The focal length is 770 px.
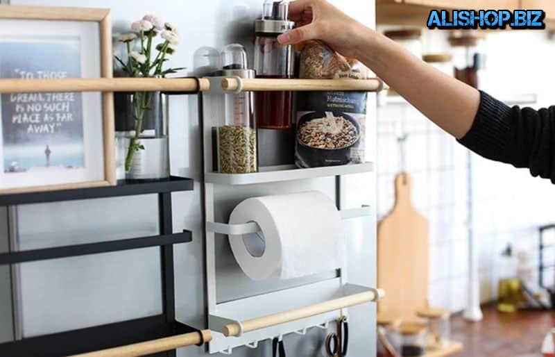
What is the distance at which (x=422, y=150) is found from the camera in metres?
2.57

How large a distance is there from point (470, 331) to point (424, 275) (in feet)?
0.96

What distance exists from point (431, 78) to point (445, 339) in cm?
134

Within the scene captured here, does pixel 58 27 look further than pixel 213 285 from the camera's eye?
No

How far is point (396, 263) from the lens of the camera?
2.27 m

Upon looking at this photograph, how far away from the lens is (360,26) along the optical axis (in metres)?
1.12

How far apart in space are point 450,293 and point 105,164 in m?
1.95

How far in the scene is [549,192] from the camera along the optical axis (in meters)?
2.98

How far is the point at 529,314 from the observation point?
264 cm

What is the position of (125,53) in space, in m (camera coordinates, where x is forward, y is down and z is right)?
(1.00, -0.16, -0.20)

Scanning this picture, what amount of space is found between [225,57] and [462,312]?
1857 mm

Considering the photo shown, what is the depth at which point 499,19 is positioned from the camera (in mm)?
2176

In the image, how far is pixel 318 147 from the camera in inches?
44.8

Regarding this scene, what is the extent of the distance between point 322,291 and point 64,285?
439 millimetres

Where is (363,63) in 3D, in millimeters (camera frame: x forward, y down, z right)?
(1171, -175, 131)

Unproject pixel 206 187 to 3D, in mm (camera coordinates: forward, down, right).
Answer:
(1097, 13, -102)

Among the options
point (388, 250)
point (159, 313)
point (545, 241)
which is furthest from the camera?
point (545, 241)

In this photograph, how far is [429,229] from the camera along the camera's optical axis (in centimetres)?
257

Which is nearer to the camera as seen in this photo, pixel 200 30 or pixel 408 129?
pixel 200 30

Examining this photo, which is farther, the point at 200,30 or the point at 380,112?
the point at 380,112

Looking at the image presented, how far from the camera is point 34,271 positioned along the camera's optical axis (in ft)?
3.15

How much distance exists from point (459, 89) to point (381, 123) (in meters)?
1.21

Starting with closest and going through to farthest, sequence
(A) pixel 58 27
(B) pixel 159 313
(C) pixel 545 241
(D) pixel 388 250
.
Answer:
(A) pixel 58 27 → (B) pixel 159 313 → (D) pixel 388 250 → (C) pixel 545 241
